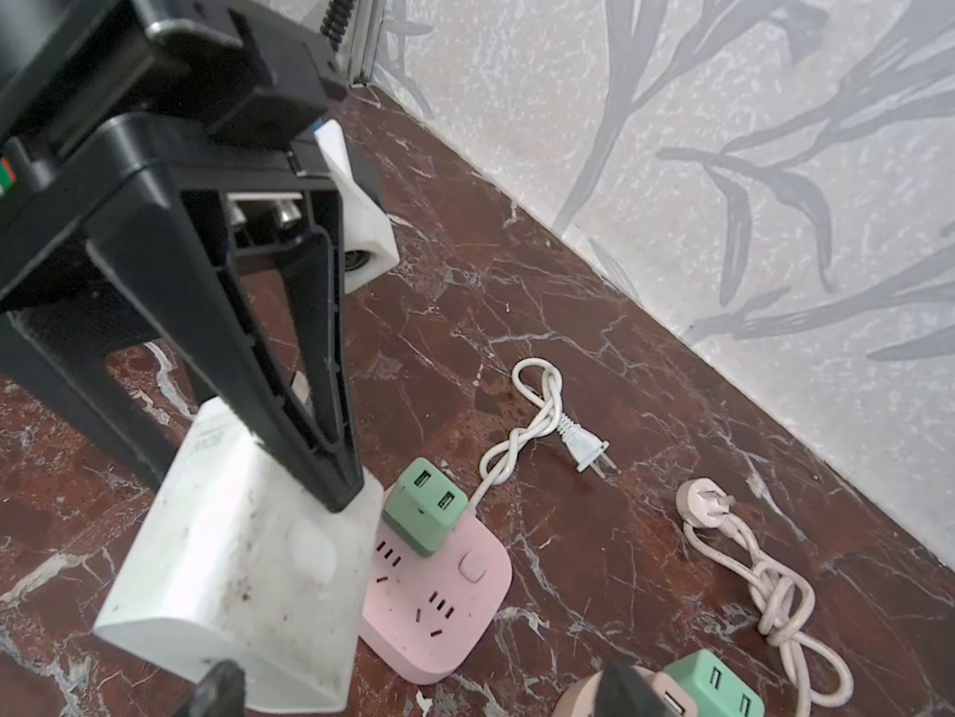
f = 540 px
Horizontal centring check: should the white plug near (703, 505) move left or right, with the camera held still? Left
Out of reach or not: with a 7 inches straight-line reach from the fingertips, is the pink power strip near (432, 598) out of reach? Yes
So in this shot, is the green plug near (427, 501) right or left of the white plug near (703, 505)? Left
